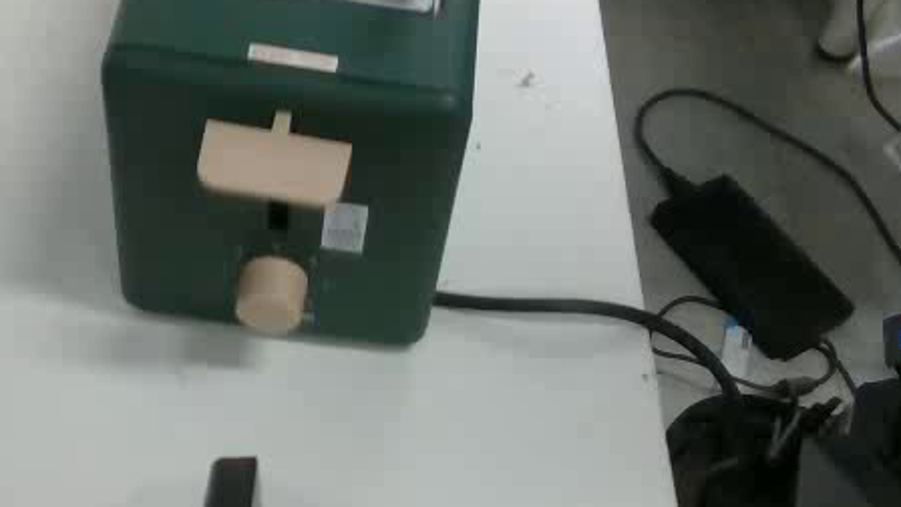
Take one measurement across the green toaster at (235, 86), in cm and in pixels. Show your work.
True size ~ 12.3 cm
Edges: (102, 77), (471, 104)
Size in pixels = sqrt((471 - 102)**2 + (104 - 77)**2) = 370 px
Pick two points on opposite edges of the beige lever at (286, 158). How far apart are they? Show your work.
True size ~ 4.8 cm
Edges: (202, 146), (348, 167)
Size in pixels = sqrt((348 - 202)**2 + (167 - 146)**2) = 148 px
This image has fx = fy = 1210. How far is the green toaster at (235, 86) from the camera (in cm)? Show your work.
Distance = focal length * true size / size in pixels = 1210 * 12.3 / 370 = 40.2 cm
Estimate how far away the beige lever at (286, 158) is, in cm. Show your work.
Distance = focal length * true size / size in pixels = 1210 * 4.8 / 148 = 39.2 cm
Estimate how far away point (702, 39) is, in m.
1.475
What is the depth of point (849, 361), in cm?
124.1
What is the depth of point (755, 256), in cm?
123.5
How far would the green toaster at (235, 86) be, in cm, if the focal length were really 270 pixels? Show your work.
Distance = focal length * true size / size in pixels = 270 * 12.3 / 370 = 9.0 cm
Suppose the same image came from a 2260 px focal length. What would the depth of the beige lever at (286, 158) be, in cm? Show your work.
Distance = focal length * true size / size in pixels = 2260 * 4.8 / 148 = 73.3 cm
